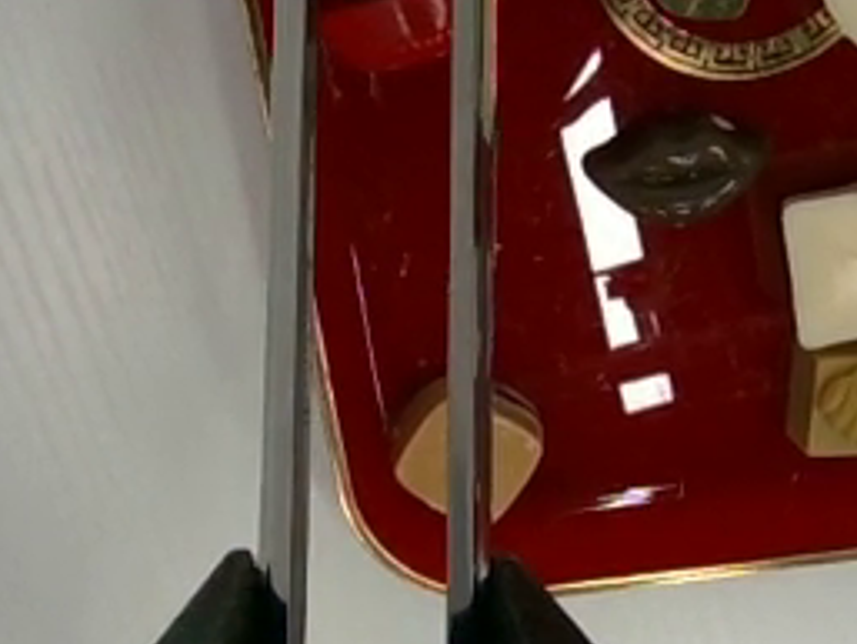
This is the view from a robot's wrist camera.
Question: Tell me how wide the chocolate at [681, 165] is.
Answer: About 1.8 cm.

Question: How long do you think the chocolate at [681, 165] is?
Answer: About 3.1 cm.

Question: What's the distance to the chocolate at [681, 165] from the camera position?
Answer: About 23.1 cm.

